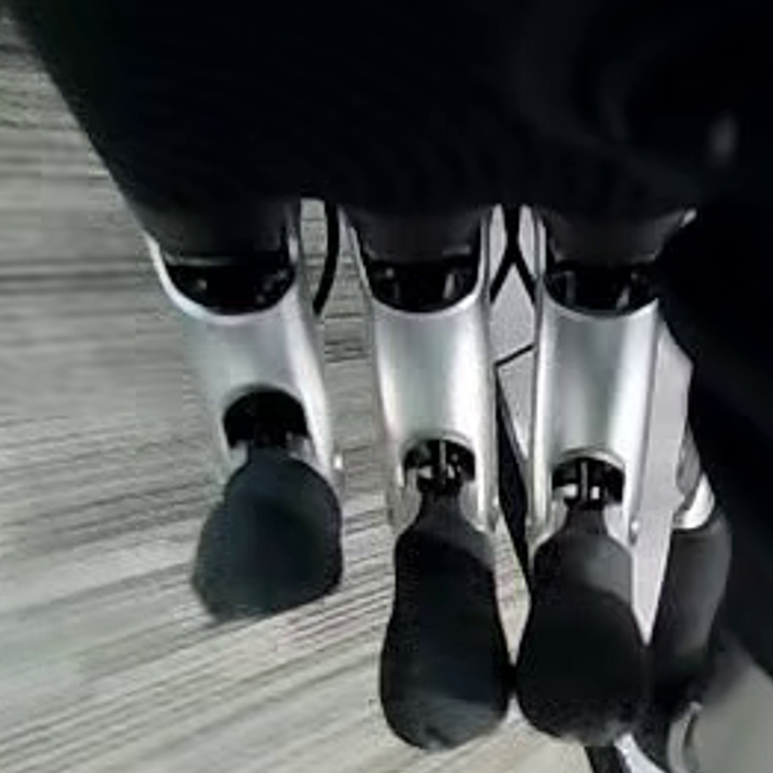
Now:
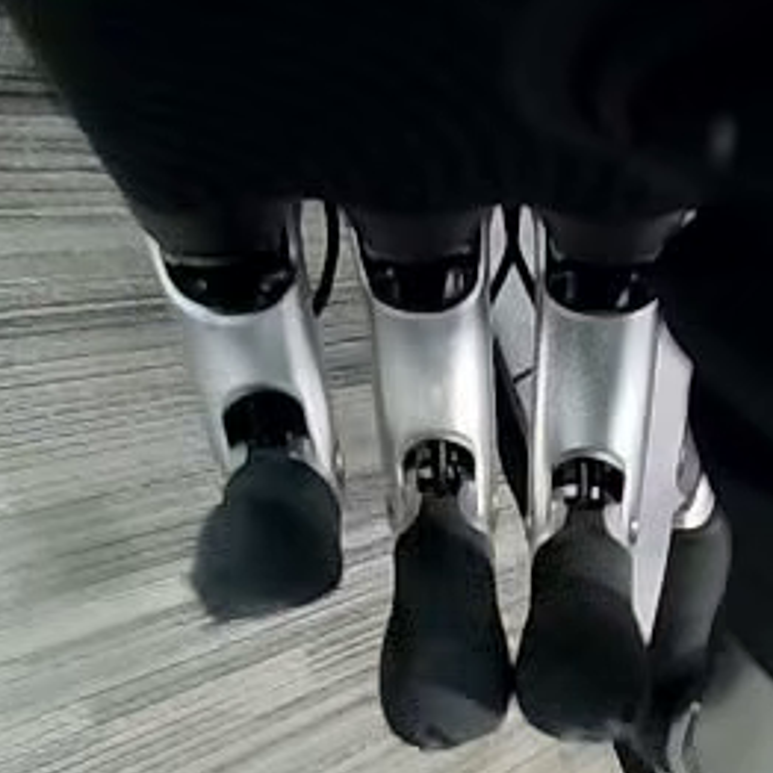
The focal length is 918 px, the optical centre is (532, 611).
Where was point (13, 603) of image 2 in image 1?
[6, 558]
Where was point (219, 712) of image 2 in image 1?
[204, 673]
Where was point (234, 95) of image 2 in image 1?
on the gripper
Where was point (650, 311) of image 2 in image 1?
on the gripper
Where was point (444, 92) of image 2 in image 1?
on the gripper
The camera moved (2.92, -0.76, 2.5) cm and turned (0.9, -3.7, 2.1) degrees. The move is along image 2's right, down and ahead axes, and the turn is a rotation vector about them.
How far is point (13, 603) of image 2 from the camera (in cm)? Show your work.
Match in image 1: (6, 558)
Lens distortion: small
Without the rotation = (6, 558) rotated by (-0.9, 3.7, -2.1) degrees = (81, 592)
Parallax in x = 81 - 13 = 68 px
Pixels from centre = 81 - 532 = -451 px
Depth = (focal length * move right - pixels from centre * move ahead) / parallax = (918 * 2.92 - (-451) * 2.5) / 68 = (2680.56 - (-1127.5)) / 68 = 3808.06 / 68 = 56.0 cm
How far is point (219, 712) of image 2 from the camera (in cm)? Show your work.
Match in image 1: (204, 673)
Lens distortion: small
Without the rotation = (204, 673) rotated by (-0.9, 3.7, -2.1) degrees = (272, 697)
Parallax in x = 272 - 219 = 53 px
Pixels from centre = 272 - 532 = -260 px
Depth = (focal length * move right - pixels from centre * move ahead) / parallax = (918 * 2.92 - (-260) * 2.5) / 53 = (2680.56 - (-650)) / 53 = 3330.56 / 53 = 62.8 cm
